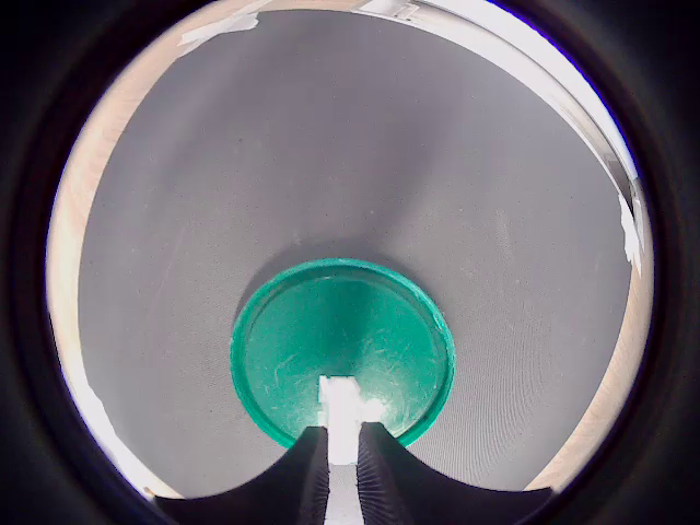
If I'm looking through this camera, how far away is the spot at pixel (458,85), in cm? 11.1 centimetres.
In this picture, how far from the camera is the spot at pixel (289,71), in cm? 11.0 centimetres.
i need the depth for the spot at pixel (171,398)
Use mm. 114 millimetres.
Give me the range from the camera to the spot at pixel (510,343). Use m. 0.114 metres.
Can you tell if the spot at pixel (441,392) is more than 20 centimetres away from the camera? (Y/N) N.
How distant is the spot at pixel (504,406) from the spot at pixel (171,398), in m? 0.167 metres.
